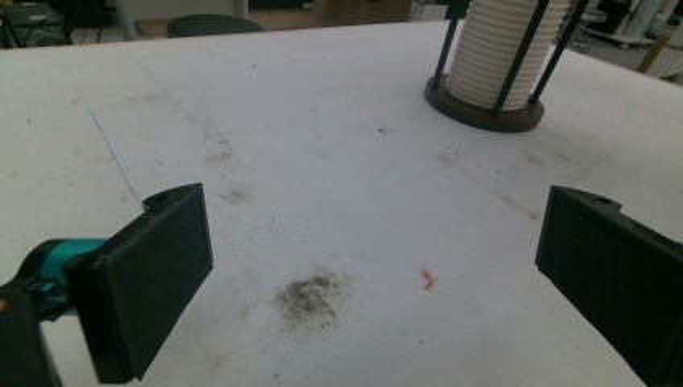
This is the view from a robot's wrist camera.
depth to the small red fleck located at (429, 279) - 0.161 meters
the surface at (463, 370) depth from viewpoint - 0.130 meters
closer: the surface at (434, 181) or the surface at (567, 194) - the surface at (567, 194)
measured depth of the surface at (566, 173) - 0.254 meters
lens-to-surface at (514, 136) distance - 0.290 meters
